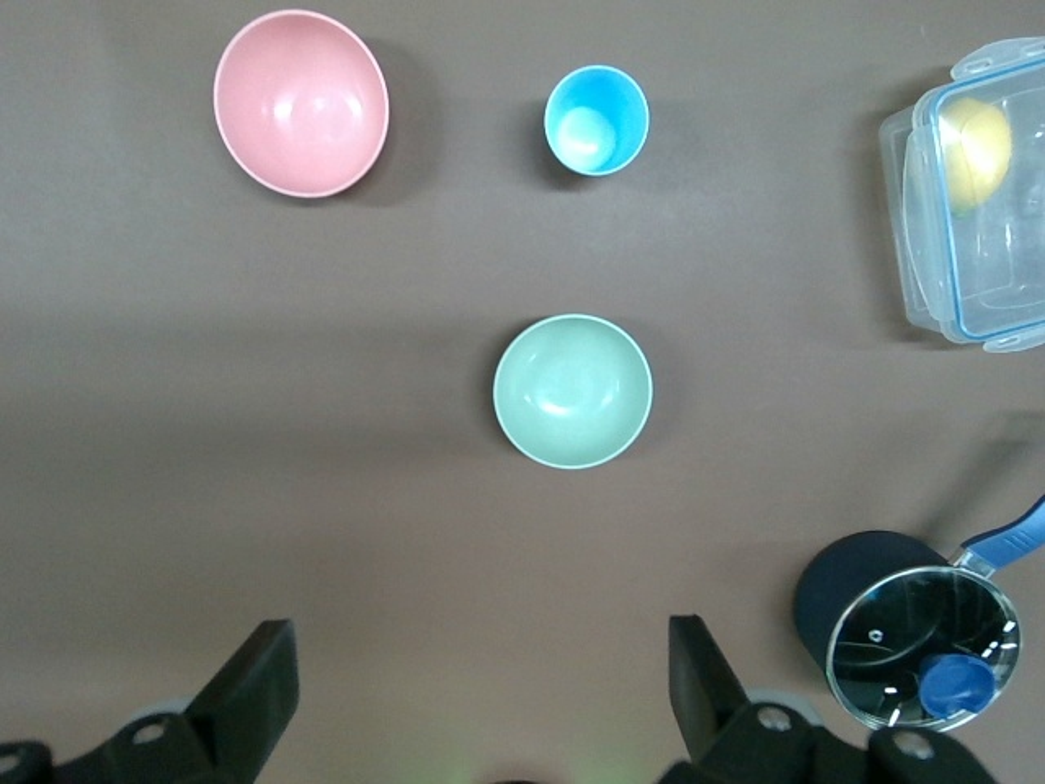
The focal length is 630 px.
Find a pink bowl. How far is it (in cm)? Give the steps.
Location: (299, 85)
Opposite edges: (214, 103), (387, 103)
Size in the image = 387 - 214 = 173 px
True size: about 12.9 cm
Distance = focal length * true size / size in the image = 630 * 12.9 / 173 = 47.0 cm
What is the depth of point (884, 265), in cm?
56.8
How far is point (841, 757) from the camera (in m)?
0.101
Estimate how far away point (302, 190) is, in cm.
51.0
